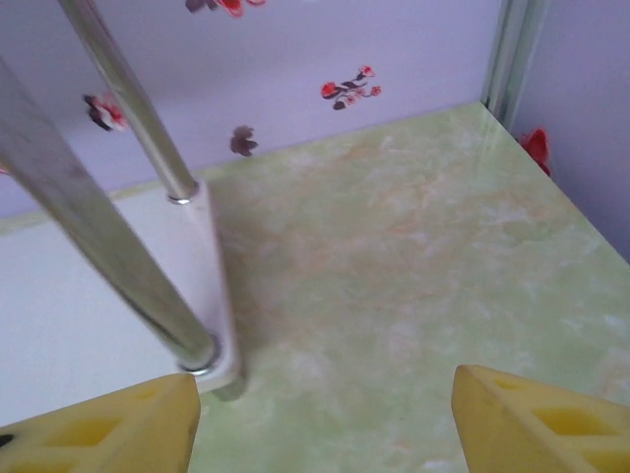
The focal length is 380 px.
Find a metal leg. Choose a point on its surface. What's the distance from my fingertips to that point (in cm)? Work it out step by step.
Where the fingertips would meet: pixel (325, 387), depth ≈ 9.3 cm
Metal leg: pixel (35, 155), depth ≈ 11.7 cm
Ahead = object depth − fingertip depth = 11.7 − 9.3 = 2.4 cm
Right of the fingertips ≈ -8.9 cm
Down from the fingertips ≈ -6.2 cm
Distance = √(ahead² + right² + down²) = √(2.4² + (-8.9)² + (-6.2)²) = 11.1 cm
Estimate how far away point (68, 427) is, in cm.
6.9
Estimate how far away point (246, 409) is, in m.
0.283
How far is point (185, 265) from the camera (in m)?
0.294
